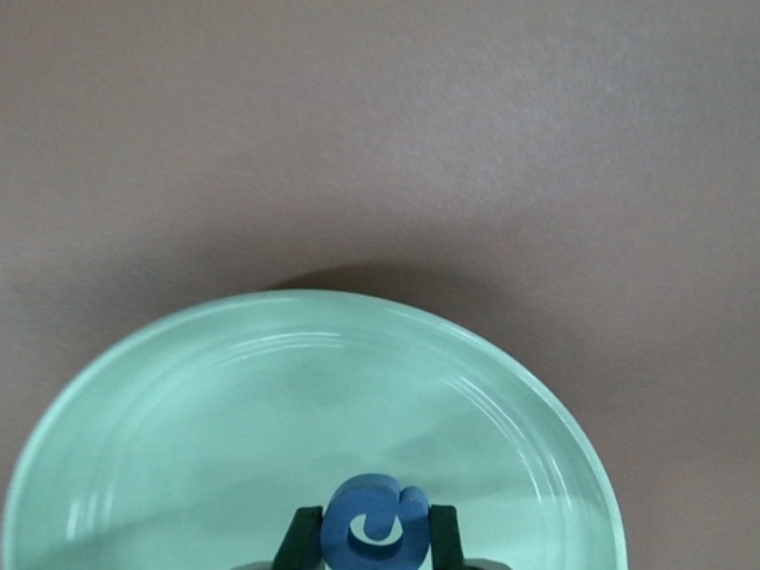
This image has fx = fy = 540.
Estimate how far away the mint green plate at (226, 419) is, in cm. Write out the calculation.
Real size: about 17.4 cm
Edges: (11, 483), (583, 436)
Size in the image = sqrt((583 - 11)^2 + (483 - 436)^2) = 574 px
Distance = focal length * real size / size in the image = 540 * 17.4 / 574 = 16.4 cm
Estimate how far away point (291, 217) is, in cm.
17.0
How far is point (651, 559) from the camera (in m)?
0.20
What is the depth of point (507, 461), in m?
0.18
